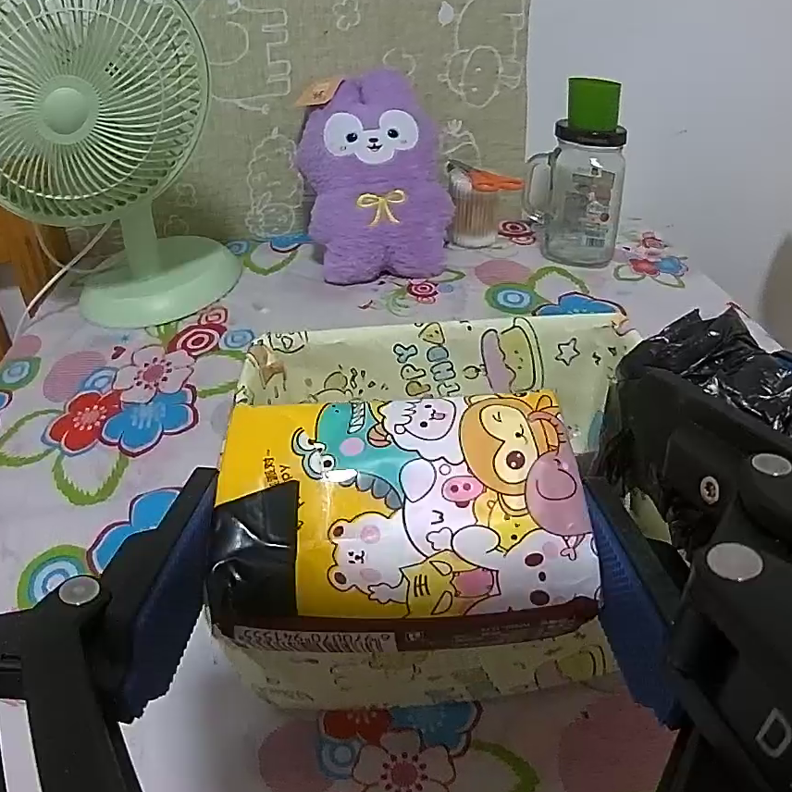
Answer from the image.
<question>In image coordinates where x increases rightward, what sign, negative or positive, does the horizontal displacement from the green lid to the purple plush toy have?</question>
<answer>Negative.</answer>
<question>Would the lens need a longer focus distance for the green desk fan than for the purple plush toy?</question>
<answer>No.</answer>
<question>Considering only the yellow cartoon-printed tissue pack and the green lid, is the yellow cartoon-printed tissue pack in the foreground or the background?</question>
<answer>The foreground.</answer>
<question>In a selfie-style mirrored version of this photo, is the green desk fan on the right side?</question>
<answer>Yes.</answer>
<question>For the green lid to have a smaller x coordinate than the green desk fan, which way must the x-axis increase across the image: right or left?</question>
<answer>Left.</answer>
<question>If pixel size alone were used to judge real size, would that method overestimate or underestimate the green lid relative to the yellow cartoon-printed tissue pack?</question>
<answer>Underestimate.</answer>
